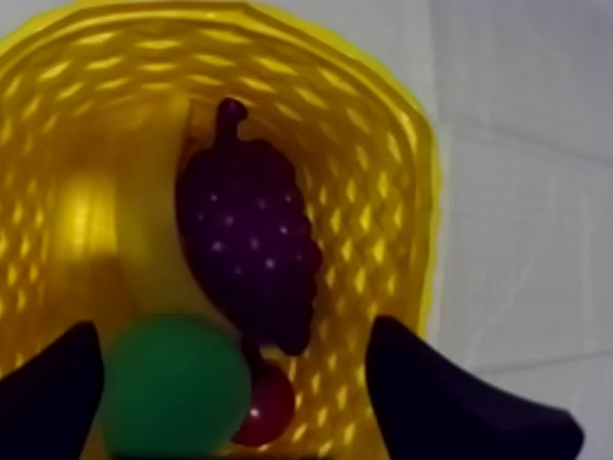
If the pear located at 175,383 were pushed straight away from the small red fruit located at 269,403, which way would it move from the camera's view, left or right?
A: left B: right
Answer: A
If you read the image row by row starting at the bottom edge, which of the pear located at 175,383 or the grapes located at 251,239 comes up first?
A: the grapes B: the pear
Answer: B
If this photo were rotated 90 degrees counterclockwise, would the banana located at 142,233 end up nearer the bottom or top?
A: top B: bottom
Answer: B
